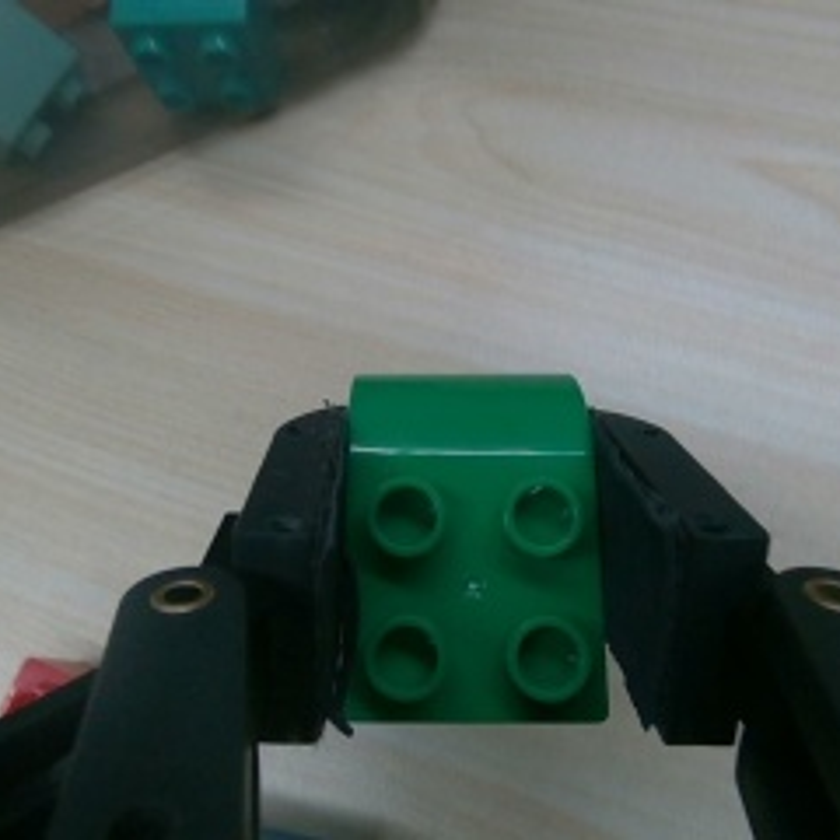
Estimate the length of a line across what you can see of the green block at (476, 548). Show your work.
Actual size ≈ 4.5 cm
Edges: (476, 379), (476, 719)
Size in pixels = 719 − 379 = 340 px
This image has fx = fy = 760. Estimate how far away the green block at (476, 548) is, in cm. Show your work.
Distance from the camera = focal length × actual size ÷ size in pixels = 760 × 4.5 ÷ 340 = 10.1 cm
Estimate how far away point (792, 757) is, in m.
0.066
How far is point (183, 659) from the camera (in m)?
0.062
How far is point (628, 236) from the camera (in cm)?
17.9
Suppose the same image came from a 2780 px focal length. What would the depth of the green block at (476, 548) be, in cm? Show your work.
Distance from the camera = focal length × actual size ÷ size in pixels = 2780 × 4.5 ÷ 340 = 36.8 cm
